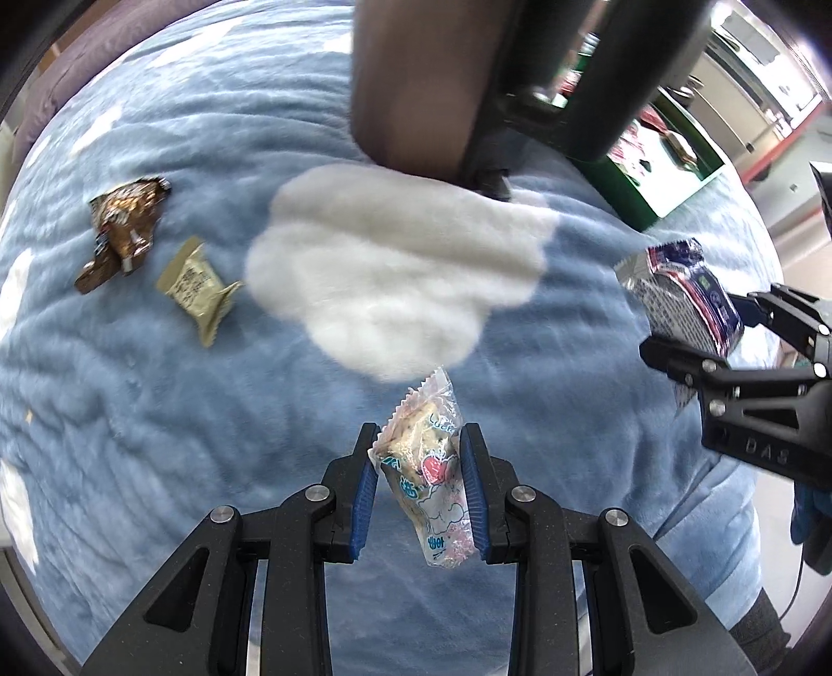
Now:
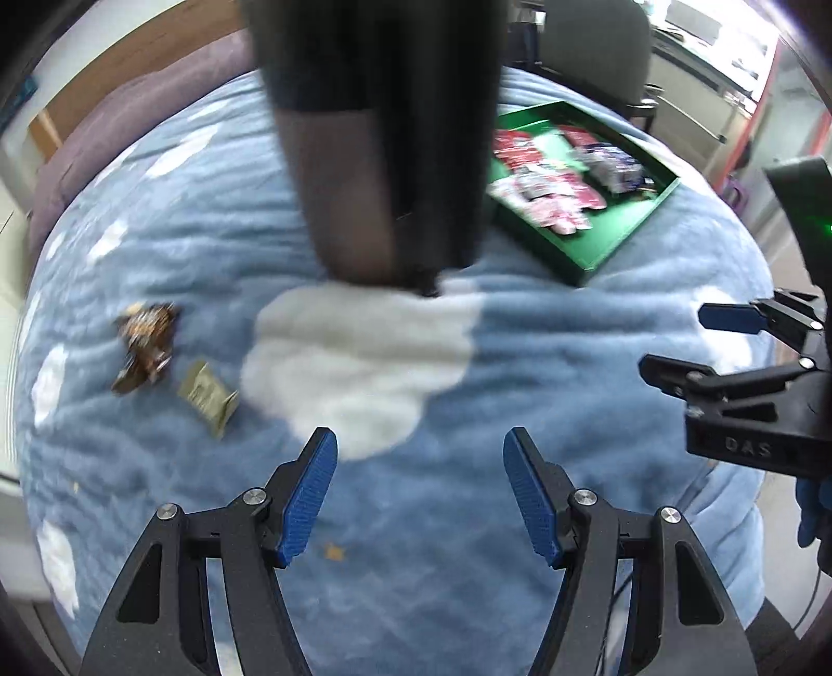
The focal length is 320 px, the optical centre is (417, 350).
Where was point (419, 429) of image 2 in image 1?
[476, 350]
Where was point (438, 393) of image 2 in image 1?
[501, 310]
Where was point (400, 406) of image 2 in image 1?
[457, 319]
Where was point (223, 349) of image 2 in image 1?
[225, 229]
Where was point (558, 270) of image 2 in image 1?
[619, 209]
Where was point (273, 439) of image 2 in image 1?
[282, 349]
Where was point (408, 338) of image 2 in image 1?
[475, 239]
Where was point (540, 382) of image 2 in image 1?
[608, 319]
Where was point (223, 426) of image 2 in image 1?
[215, 328]
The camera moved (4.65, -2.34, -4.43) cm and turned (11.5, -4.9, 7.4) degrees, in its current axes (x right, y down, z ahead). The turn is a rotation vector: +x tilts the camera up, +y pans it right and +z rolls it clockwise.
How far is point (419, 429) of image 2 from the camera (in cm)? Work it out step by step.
In image 1: (476, 350)
Lens distortion: small
Corrected for the turn = (476, 350) rotated by (-11.5, 4.9, -7.4) degrees = (510, 406)
Parallax in x = 510 - 419 = 91 px
Pixels from centre = 510 - 417 = 93 px
Depth = (focal length * move right - pixels from centre * move ahead) / parallax = (320 * 4.65 - 93 * (-4.43)) / 91 = (1488 - (-411.99)) / 91 = 1899.99 / 91 = 20.9 cm
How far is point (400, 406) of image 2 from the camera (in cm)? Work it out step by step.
In image 1: (457, 319)
Lens distortion: small
Corrected for the turn = (457, 319) rotated by (-11.5, 4.9, -7.4) degrees = (485, 377)
Parallax in x = 485 - 400 = 85 px
Pixels from centre = 485 - 417 = 68 px
Depth = (focal length * move right - pixels from centre * move ahead) / parallax = (320 * 4.65 - 68 * (-4.43)) / 85 = (1488 - (-301.24)) / 85 = 1789.24 / 85 = 21.0 cm
